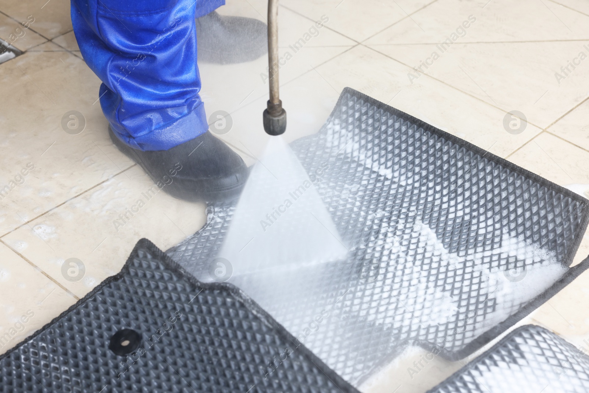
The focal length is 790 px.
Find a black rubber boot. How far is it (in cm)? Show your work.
Position in the image: (193, 169)
Edges: (110, 138), (246, 178)
Span in pixels = √((246 − 110)² + (178 − 138)²) = 142 px
Real span ≈ 25.0 cm
Depth = focal length × real span ÷ span in pixels = 790 × 25.0 ÷ 142 = 139.1 cm
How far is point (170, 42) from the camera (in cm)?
132.7
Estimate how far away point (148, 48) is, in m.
1.310
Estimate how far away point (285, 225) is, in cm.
132.9
